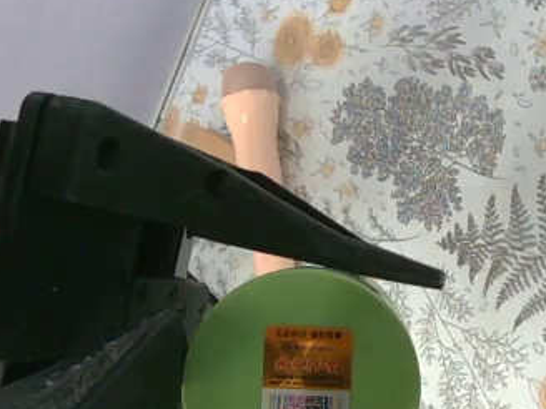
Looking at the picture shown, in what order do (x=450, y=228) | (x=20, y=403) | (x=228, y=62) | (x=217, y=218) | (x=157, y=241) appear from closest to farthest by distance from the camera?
(x=20, y=403) → (x=217, y=218) → (x=157, y=241) → (x=450, y=228) → (x=228, y=62)

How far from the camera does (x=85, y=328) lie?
0.628 feet

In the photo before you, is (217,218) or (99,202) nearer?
(99,202)

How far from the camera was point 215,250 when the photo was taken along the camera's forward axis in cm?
64.6

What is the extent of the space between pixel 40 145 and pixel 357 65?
1.386ft

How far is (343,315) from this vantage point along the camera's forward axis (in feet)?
0.48

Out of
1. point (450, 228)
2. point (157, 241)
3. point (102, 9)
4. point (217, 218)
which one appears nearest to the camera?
point (217, 218)

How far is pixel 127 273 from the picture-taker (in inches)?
7.94

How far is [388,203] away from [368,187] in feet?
0.08

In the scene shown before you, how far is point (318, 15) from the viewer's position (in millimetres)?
596

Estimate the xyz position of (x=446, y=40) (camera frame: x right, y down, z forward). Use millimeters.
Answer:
(124, -117, 505)

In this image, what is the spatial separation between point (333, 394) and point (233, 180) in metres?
0.07

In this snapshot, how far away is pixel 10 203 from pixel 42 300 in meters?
0.03

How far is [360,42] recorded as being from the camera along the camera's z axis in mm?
561

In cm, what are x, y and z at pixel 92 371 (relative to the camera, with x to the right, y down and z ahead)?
(-2.7, 2.5, 11.3)

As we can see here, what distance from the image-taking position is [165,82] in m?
0.75

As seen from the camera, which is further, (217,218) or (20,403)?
(217,218)

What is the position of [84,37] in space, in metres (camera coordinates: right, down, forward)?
(-0.177, -0.160, 0.739)

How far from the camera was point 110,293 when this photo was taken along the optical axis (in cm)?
19.6

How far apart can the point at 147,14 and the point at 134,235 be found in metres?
0.60

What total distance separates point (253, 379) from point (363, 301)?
28 mm

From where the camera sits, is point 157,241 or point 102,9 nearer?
point 157,241

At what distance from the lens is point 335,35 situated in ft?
1.91
